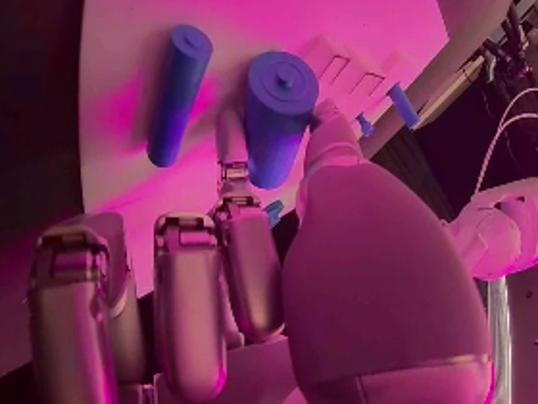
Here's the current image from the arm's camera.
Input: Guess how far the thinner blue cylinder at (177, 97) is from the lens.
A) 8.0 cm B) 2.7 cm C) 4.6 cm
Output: A
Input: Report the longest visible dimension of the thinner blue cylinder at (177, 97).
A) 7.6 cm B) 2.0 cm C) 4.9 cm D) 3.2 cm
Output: C
